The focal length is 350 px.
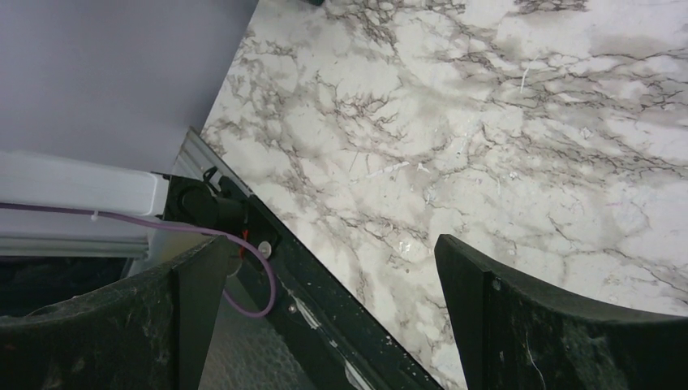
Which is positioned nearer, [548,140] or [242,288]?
[548,140]

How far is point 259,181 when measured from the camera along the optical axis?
582 mm

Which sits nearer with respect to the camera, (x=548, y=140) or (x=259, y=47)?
(x=548, y=140)

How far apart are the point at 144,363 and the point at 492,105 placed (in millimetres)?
367

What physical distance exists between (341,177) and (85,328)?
16.24 inches

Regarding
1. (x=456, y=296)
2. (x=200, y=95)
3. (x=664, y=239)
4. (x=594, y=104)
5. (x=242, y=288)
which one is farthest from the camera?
(x=200, y=95)

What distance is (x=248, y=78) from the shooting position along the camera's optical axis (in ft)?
2.12

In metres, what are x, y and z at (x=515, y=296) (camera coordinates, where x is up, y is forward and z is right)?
(-0.023, 0.083, 0.040)

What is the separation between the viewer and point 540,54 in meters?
0.34

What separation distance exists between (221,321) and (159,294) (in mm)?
554

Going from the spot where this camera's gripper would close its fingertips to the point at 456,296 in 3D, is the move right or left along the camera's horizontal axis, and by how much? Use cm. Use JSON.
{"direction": "right", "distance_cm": 4.6}

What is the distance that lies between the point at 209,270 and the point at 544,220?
298 mm

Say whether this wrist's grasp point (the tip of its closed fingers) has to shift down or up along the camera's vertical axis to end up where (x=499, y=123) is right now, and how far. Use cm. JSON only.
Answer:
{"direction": "up", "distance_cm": 9.3}

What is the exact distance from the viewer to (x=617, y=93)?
296 millimetres

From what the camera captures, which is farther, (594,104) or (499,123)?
(499,123)

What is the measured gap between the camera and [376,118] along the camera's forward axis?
0.45m

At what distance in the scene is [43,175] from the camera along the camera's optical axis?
36.3 cm

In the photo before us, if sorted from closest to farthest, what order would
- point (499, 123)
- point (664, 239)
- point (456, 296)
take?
point (456, 296) < point (664, 239) < point (499, 123)

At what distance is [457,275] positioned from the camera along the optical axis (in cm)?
12.4

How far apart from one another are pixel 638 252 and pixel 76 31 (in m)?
0.78

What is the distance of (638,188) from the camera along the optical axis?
27.9cm

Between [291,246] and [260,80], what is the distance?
0.31 metres

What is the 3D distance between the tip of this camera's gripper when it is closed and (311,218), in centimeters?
35.1

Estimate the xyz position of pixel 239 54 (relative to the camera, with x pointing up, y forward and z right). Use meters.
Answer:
(0.275, 0.677, -0.207)

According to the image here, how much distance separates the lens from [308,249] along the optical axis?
19.43 inches

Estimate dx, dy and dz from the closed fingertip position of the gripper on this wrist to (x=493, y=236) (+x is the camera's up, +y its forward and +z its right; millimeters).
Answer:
(-20, 193, 150)

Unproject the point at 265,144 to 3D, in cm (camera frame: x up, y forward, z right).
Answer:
(8.8, 58.6, -13.5)
